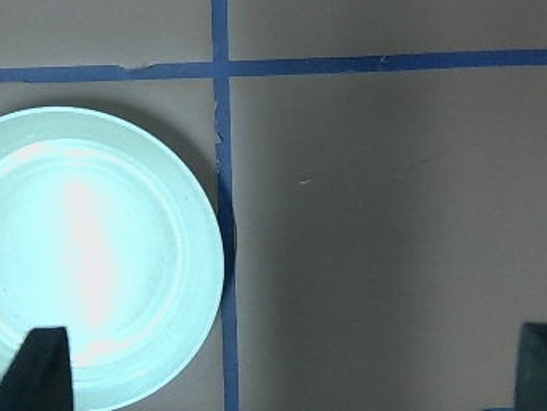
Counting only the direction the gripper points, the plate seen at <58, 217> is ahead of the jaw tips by 30 cm.
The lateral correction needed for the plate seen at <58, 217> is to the left.
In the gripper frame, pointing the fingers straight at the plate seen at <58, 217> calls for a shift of 13 cm left and 6 cm down.
